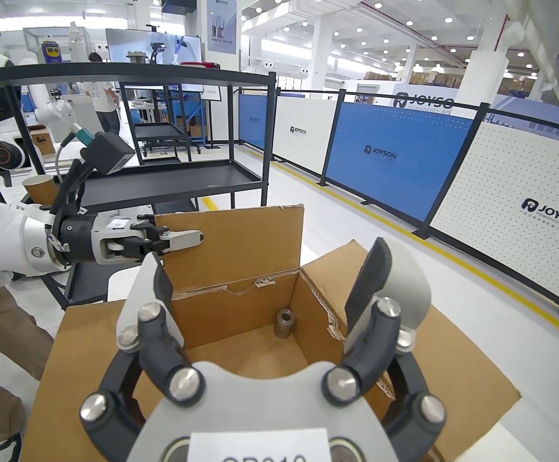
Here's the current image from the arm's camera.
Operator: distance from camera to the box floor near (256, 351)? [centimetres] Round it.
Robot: Approximately 42 centimeters.
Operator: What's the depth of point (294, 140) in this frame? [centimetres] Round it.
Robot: Approximately 323 centimeters.
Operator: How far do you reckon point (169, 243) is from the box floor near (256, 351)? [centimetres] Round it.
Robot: Approximately 29 centimeters.
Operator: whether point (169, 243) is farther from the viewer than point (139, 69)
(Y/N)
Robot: N.
